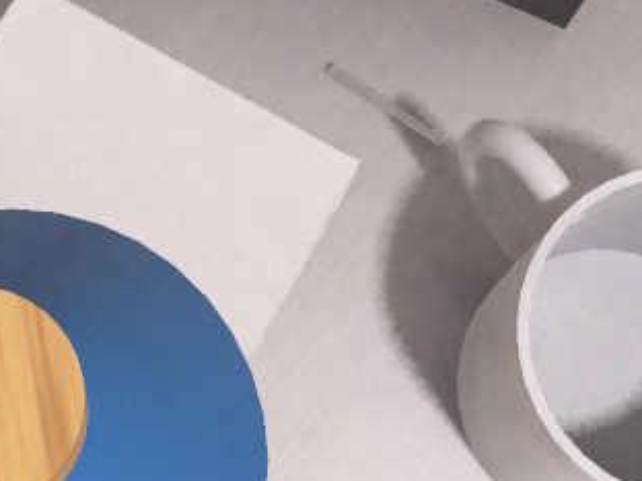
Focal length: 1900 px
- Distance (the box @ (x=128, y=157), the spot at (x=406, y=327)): 9.9 cm
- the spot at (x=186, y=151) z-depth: 54.4 cm
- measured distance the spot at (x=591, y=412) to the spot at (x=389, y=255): 7.6 cm
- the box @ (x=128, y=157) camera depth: 54.2 cm
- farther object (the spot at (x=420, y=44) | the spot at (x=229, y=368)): the spot at (x=420, y=44)
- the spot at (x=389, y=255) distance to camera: 57.5 cm
